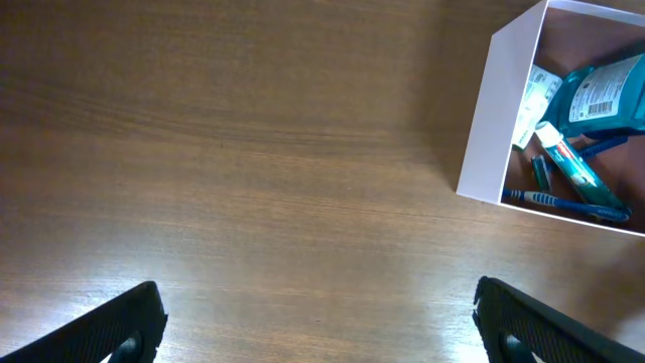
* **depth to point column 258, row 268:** 395 millimeters
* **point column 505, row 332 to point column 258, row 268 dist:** 343 millimeters
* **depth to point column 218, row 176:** 388 millimeters
